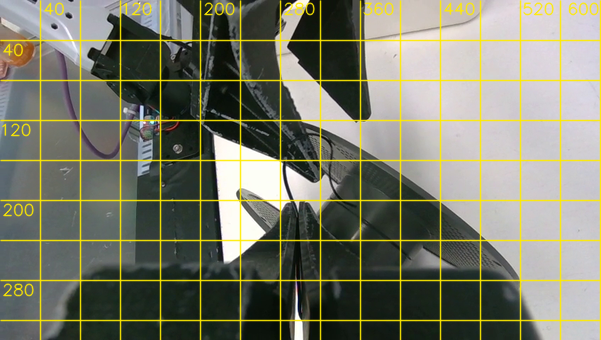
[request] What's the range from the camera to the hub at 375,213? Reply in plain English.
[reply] 20.1 cm or so.
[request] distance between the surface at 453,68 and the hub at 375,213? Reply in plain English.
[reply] approx 26.3 cm
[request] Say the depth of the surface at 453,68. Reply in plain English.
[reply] Around 36.7 cm.
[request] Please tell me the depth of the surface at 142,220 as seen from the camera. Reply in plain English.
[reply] Depth: 43.8 cm.
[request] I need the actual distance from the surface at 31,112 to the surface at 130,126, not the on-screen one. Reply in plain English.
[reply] That's roughly 28.0 cm.
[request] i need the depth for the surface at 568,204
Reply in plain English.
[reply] Maybe 29.0 cm.
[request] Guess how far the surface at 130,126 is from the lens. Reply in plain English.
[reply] It's about 50.0 cm away.
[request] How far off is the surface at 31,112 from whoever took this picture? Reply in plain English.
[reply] The camera is 60.6 cm from the surface at 31,112.
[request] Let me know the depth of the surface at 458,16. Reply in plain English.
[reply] Maybe 36.8 cm.
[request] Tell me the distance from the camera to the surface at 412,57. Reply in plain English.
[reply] 38.8 cm or so.
